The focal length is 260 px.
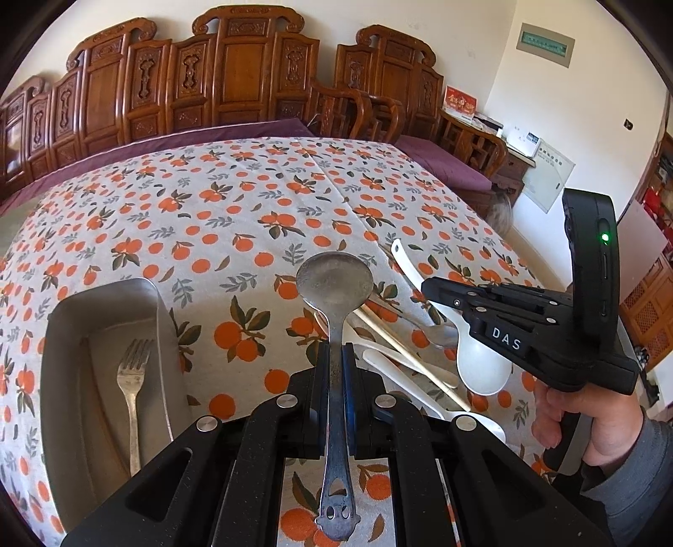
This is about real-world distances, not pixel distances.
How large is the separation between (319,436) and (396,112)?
2.910ft

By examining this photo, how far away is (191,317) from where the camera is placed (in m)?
0.209

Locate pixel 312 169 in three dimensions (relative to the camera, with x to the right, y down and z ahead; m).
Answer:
(-0.044, -0.218, 0.448)

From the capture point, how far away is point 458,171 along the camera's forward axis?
953 mm

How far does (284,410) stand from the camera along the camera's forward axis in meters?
0.075

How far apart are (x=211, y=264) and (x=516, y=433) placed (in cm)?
36.8

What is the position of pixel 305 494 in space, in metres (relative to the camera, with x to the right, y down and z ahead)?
(-0.021, 0.145, 0.136)

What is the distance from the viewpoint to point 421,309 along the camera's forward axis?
0.269m

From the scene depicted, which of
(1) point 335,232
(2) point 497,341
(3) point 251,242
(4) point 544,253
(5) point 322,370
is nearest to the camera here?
(5) point 322,370

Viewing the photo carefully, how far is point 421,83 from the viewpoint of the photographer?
1110 mm

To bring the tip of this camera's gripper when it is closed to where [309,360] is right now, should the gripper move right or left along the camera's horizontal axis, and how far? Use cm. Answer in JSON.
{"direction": "left", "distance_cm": 2.2}

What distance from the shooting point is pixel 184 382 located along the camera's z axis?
17.1cm

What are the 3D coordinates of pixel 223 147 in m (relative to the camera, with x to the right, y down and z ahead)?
(-0.250, -0.307, 0.474)

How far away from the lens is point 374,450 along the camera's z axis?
6.5 cm

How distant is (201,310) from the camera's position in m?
0.217

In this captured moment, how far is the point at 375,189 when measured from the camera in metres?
0.437

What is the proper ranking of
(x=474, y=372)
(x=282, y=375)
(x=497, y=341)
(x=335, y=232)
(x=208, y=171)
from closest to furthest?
(x=497, y=341)
(x=474, y=372)
(x=282, y=375)
(x=335, y=232)
(x=208, y=171)

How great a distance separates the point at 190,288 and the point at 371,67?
1409mm

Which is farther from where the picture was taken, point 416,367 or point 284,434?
point 416,367

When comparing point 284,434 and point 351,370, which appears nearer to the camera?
point 284,434

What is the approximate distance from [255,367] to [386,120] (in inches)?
37.62

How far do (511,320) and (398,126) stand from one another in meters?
0.795

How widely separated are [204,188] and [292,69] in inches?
39.80

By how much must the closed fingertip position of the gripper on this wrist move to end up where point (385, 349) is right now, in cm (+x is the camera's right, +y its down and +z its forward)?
(4.4, 2.1, 9.1)

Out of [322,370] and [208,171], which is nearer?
[322,370]

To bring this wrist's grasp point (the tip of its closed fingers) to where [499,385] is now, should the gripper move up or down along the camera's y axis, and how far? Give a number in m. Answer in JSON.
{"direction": "down", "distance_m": 0.034}

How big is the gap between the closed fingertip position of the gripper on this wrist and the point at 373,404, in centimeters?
5.4
